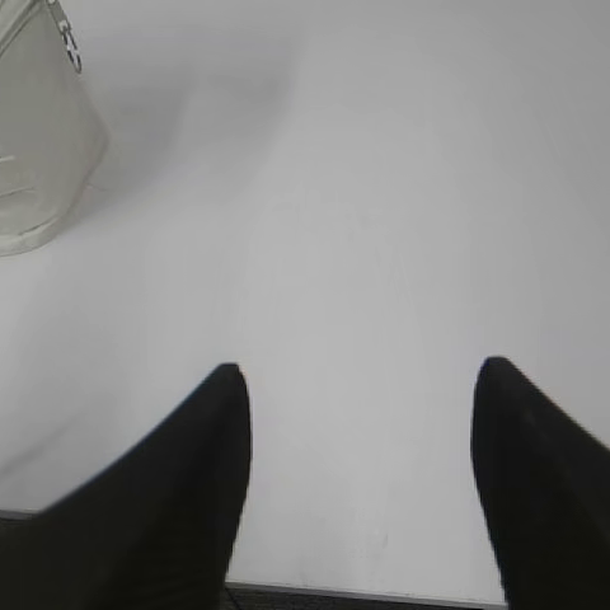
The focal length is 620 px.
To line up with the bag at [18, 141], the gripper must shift left.
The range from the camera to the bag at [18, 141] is 34.4 cm.
